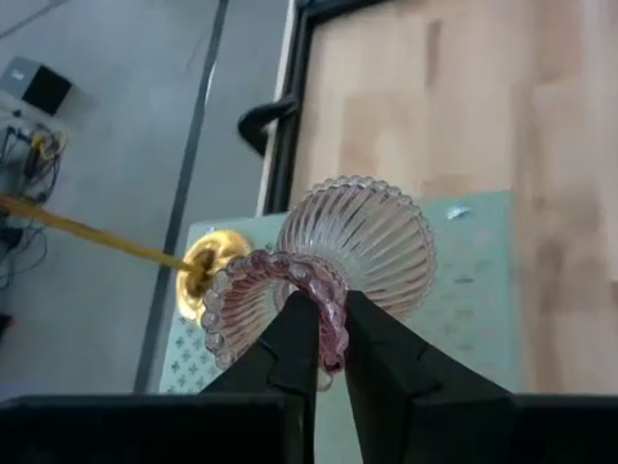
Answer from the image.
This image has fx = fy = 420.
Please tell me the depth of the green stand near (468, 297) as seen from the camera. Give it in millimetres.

I'd estimate 200 millimetres.

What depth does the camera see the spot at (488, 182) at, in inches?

About 13.9 inches.

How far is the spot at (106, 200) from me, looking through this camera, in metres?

Depth: 2.119 metres.

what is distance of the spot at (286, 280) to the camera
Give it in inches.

Approximately 4.4 inches.

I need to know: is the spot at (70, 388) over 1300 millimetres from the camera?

yes

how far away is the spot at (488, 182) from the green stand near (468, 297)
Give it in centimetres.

Estimated: 18.6 centimetres.

